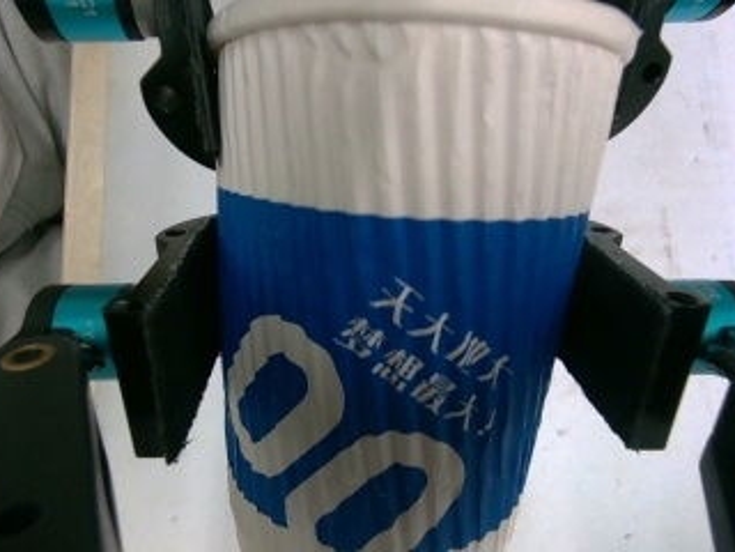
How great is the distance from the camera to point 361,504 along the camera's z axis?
0.240ft

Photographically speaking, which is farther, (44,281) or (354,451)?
(44,281)

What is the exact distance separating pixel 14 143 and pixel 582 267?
28.6 centimetres

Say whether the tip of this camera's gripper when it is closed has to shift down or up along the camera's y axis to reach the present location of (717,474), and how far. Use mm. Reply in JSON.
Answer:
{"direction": "down", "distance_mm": 20}

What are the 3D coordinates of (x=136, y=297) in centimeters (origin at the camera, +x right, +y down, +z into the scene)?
(-3.4, 0.3, 7.1)

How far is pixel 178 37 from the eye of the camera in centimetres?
8.0

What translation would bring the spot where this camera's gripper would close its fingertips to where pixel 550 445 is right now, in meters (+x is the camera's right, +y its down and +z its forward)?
(0.077, 0.066, 0.111)

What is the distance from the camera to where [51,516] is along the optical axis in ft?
0.143

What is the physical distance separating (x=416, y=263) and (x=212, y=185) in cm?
15.9

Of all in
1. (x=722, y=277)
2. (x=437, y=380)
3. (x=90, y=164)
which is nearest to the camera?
(x=437, y=380)

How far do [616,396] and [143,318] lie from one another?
0.245 feet

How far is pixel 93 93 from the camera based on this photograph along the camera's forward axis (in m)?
0.191

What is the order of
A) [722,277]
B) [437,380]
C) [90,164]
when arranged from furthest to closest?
[722,277] → [90,164] → [437,380]

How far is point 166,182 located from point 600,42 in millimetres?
171

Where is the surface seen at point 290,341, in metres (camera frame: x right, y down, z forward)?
(-0.010, 0.009, 0.067)

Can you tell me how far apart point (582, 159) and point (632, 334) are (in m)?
0.029

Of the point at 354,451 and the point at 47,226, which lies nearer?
the point at 354,451

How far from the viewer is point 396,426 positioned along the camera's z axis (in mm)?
68

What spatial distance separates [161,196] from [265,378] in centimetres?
14.6

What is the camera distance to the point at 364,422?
0.222 feet

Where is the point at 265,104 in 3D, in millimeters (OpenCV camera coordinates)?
(-13, -21, 61)

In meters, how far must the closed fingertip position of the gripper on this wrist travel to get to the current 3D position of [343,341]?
0.049

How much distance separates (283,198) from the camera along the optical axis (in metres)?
0.062

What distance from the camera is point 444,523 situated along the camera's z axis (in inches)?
2.90

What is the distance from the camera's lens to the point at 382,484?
0.072 metres

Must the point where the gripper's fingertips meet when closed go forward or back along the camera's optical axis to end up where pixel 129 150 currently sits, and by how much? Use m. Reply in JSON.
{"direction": "forward", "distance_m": 0.079}

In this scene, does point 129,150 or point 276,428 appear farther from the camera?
point 129,150
